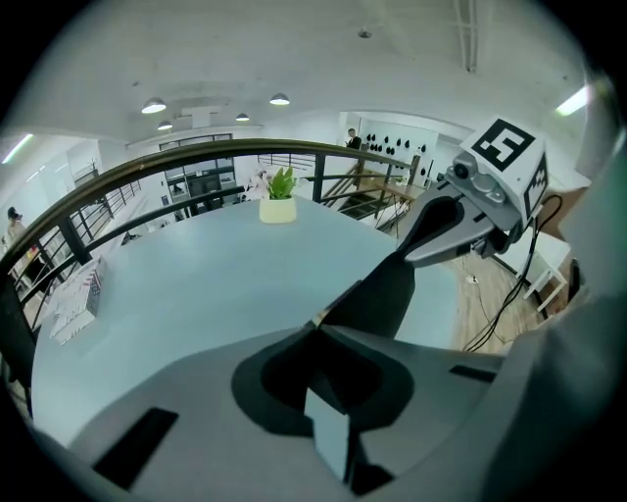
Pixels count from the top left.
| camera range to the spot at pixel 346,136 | 3681 mm |
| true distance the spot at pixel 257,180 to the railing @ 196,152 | 348 mm |
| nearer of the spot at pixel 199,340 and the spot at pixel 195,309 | the spot at pixel 199,340 |
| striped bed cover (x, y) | not in frame |
